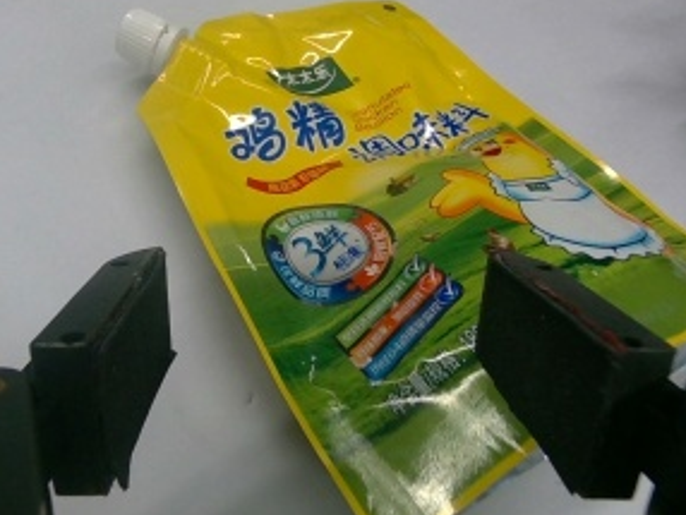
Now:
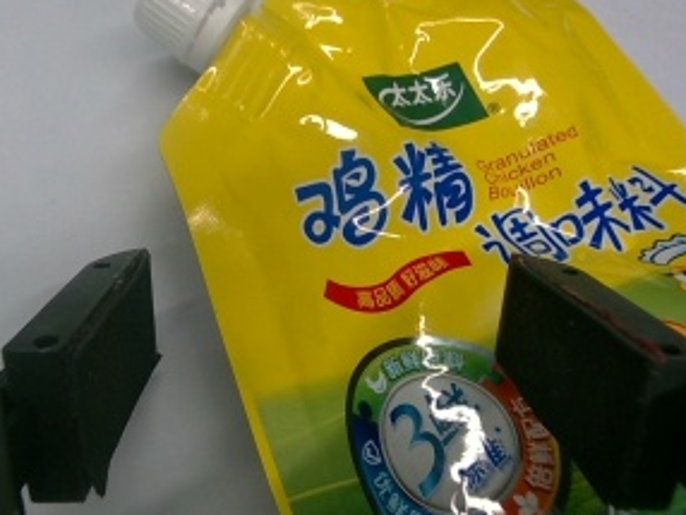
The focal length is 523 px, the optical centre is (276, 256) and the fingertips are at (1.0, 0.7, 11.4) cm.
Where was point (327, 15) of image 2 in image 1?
[238, 36]
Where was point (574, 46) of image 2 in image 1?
[411, 39]
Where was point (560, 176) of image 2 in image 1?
[401, 112]
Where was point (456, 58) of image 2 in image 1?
[330, 54]
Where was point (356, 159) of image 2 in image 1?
[261, 112]
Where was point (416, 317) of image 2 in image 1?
[308, 196]
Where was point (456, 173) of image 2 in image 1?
[331, 117]
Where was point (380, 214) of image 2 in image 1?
[281, 143]
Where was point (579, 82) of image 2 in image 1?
[414, 59]
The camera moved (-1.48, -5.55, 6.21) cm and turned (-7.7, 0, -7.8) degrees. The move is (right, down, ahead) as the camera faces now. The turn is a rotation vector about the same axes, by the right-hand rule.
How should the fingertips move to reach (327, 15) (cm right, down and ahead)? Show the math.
Match in image 1: (238, 36)
Lens distortion: small
Without the rotation = (238, 36) rotated by (7.7, 0, 7.8) degrees = (273, -55)
Shift in y = -55 - 15 = -70 px
Pixels from centre = -55 - 256 = -311 px
Depth = (focal length × move down - pixels from centre × move ahead) / shift = (523 × (-5.55) - (-311) × 6.21) / (-70) = (-2902.65 - (-1931.31)) / (-70) = -971.34 / (-70) = 13.9 cm
Right of the camera = (x - centre x) × depth / focal length = (327 - 276) × 13.9 / 523 = 1.4 cm
Down from the camera = (y - centre y) × depth / focal length = (15 - 256) × 13.9 / 523 = -6.4 cm
From the fingertips = (right, down, depth) - fingertips = (1.4, -6.4, 13.9) - (1.0, 0.7, 11.4) = (0.4, -7.1, 2.5) cm
Between the fingers? no
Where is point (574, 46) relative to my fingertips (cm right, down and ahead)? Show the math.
Match in image 1: (411, 39)
Lens distortion: small
Without the rotation = (411, 39) rotated by (7.7, 0, 7.8) degrees = (455, -26)
Shift in x = 455 - 574 = -119 px
Pixels from centre = 455 - 276 = 179 px
Depth = (focal length × move right - pixels from centre × move ahead) / shift = (523 × (-1.48) - 179 × 6.21) / (-119) = (-774.04 - 1111.59) / (-119) = -1885.63 / (-119) = 15.8 cm
Right of the camera = (x - centre x) × depth / focal length = (574 - 276) × 15.8 / 523 = 9.0 cm
Down from the camera = (y - centre y) × depth / focal length = (46 - 256) × 15.8 / 523 = -6.3 cm
From the fingertips = (right, down, depth) - fingertips = (9.0, -6.3, 15.8) - (1.0, 0.7, 11.4) = (8.0, -7.0, 4.4) cm
Between the fingers? no
